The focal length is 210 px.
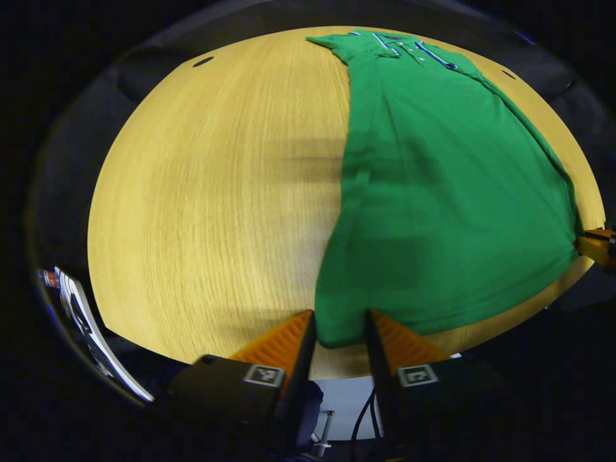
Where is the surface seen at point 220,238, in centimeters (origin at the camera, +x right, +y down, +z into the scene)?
(-6.9, 0.6, 15.1)

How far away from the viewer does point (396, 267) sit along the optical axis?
0.419ft

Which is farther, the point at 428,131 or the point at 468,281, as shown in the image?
the point at 428,131

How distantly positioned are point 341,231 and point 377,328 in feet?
0.250

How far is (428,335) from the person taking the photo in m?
0.117

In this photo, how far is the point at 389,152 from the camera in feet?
0.472

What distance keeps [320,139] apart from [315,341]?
0.180m

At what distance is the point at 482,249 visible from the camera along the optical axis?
118 mm

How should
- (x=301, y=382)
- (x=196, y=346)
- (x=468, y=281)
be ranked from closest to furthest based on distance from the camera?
1. (x=301, y=382)
2. (x=468, y=281)
3. (x=196, y=346)

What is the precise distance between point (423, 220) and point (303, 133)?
12.9 cm

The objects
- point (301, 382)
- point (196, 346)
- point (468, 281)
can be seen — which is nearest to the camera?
point (301, 382)

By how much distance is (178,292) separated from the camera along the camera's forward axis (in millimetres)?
146

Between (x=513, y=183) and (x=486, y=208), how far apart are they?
6.2 centimetres

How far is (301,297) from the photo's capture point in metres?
0.137

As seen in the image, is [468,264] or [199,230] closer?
[468,264]

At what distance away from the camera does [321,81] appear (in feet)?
0.574

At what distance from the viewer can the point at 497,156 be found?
0.421 ft

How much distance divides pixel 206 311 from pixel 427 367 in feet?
0.518

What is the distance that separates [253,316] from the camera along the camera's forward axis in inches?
5.44

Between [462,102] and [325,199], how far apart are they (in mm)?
227

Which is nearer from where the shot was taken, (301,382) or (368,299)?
(301,382)

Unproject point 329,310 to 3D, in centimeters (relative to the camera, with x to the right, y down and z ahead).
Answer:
(1.3, 6.1, 13.0)

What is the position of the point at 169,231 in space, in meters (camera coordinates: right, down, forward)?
(-0.128, 0.000, 0.156)
